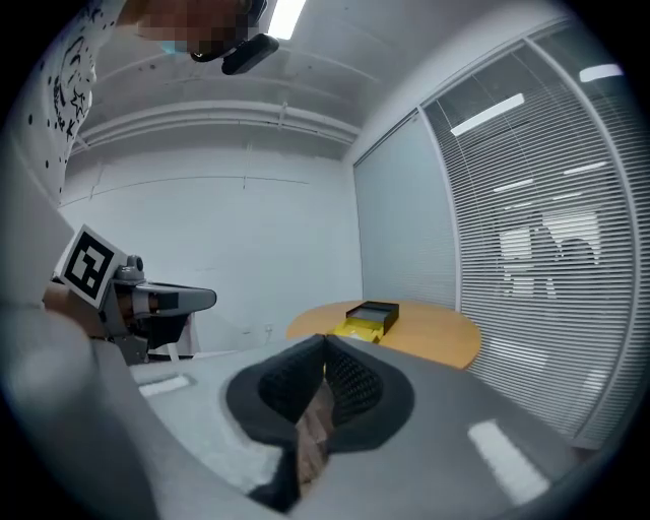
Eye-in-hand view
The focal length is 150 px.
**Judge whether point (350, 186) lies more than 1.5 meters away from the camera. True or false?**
true

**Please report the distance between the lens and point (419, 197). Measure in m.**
1.12 meters

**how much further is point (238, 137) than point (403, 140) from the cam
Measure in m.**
0.54 meters

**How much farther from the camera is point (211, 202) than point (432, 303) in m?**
0.53 meters

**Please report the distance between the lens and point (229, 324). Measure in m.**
1.52 meters

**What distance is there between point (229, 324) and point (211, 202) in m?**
1.47 meters

